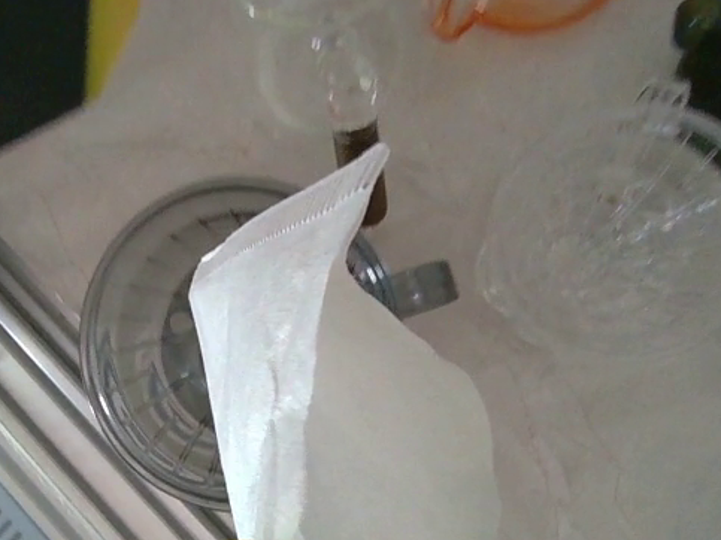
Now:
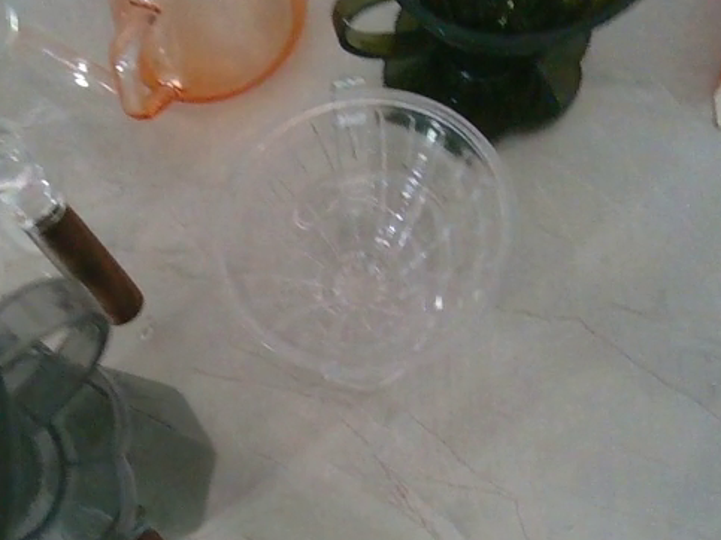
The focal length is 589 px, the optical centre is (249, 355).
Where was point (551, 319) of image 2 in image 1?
out of view
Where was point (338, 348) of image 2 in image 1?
[528, 303]
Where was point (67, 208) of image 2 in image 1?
[378, 126]
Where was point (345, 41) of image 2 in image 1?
[683, 35]
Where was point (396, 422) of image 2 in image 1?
[551, 380]
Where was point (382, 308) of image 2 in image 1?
[581, 283]
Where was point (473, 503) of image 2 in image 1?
[586, 462]
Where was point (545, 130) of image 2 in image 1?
out of view
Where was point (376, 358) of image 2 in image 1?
[557, 323]
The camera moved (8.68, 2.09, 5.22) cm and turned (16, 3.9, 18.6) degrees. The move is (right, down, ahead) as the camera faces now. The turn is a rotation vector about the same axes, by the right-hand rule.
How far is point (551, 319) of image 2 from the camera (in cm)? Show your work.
Same point in image 1: out of view, so can't triangulate
Depth by eye ≈ 26.5 cm
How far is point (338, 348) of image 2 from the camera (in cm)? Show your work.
Same point in image 1: (528, 303)
Lens distortion: small
Corrected for the turn = (528, 303) rotated by (-16, -3.9, -18.6) degrees = (476, 387)
Parallax in x = 476 − 338 = 138 px
Pixels from centre = 476 − 249 = 227 px
Depth = (focal length × move right − pixels from centre × move ahead) / parallax = (589 × 8.68 − 227 × 5.22) / 138 = (5112.52 − 1184.94) / 138 = 3927.58 / 138 = 28.5 cm
